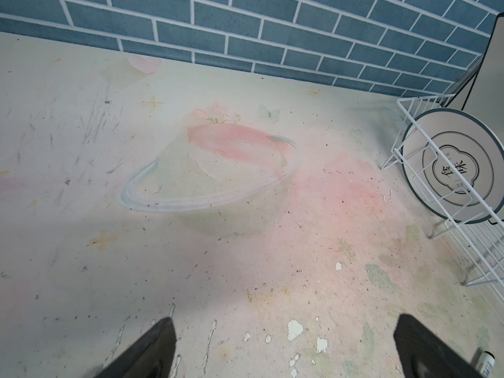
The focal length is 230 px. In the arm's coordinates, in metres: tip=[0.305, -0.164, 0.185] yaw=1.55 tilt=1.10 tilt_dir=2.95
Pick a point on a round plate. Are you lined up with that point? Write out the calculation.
Round plate: pixel (476, 151)
Going straight down, the gripper lands at: (227, 348)
Error right in the picture ~ 0.301 m
Error up in the picture ~ 0.216 m
Picture right, in the arm's axes = (cos(yaw), sin(yaw)) = (cos(1.55), sin(1.55)) = (0.021, 1.000)
Picture up, in the arm's axes = (-sin(yaw), cos(yaw)) = (-1.000, 0.021)
Move = error right * picture right + error up * picture up = 0.301 * (0.021, 1.000) + 0.216 * (-1.000, 0.021) = (-0.210, 0.306) m
Target = tip + move = (0.305, -0.164) + (-0.210, 0.306) = (0.095, 0.142) m
Distance to move = sqrt((-0.210)**2 + 0.306**2) = 0.371 m
Lined up (within 0.02 m)? 0.371 >= 0.02, so no
